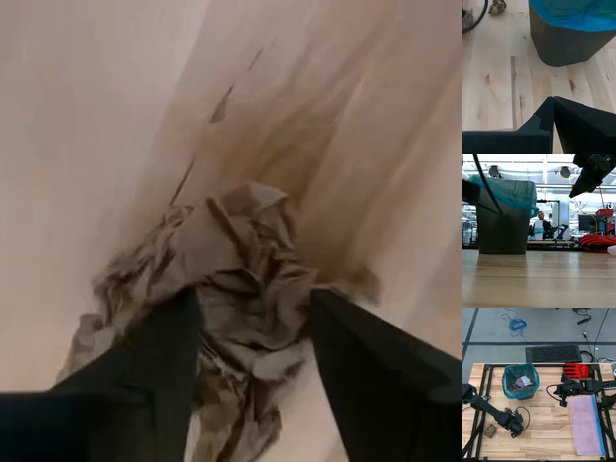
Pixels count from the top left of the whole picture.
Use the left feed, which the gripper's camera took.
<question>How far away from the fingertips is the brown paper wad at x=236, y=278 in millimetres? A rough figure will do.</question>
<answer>10 mm</answer>
